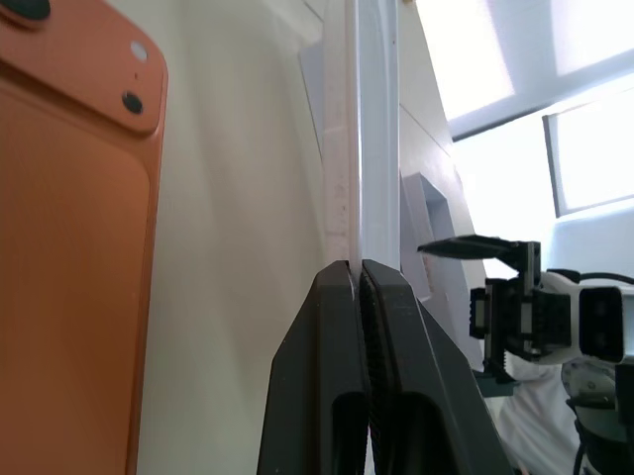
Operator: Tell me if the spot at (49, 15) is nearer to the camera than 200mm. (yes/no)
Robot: Yes
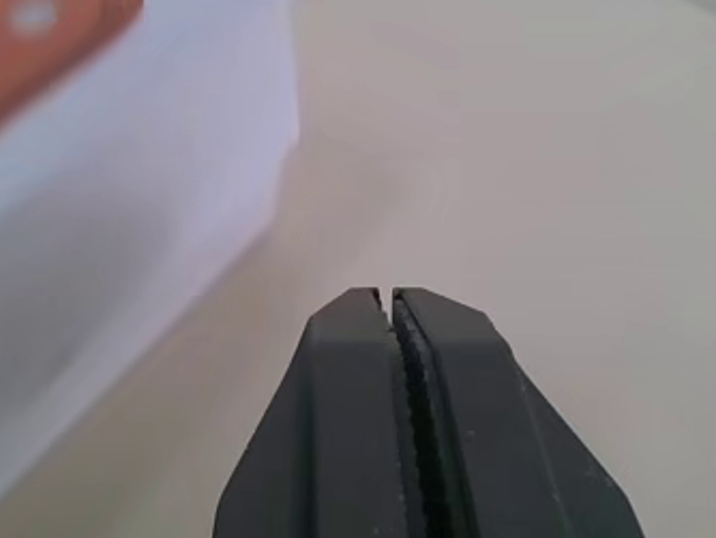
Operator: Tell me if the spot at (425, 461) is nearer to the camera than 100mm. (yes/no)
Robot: Yes
